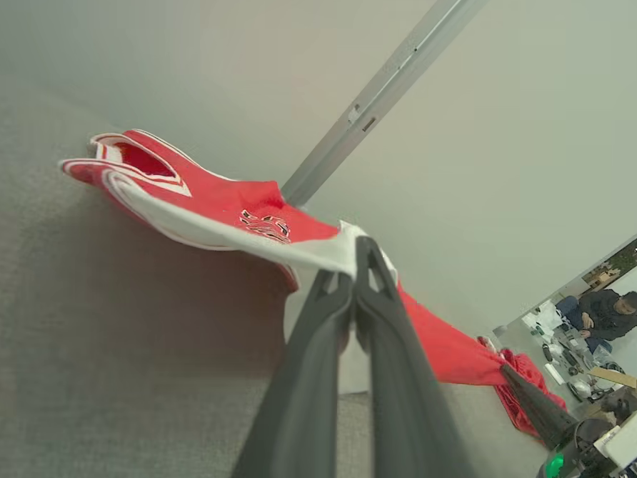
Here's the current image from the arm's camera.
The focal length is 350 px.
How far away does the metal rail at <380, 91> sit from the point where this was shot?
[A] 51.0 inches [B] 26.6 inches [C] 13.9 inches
B
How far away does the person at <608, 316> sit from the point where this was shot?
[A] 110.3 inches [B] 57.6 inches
A
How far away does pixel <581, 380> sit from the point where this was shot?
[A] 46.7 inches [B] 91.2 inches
B
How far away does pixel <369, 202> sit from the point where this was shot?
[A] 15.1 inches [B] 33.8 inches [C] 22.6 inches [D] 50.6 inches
B
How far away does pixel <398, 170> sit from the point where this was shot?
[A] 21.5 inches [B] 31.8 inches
B
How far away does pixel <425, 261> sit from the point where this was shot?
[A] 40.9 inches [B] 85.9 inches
A
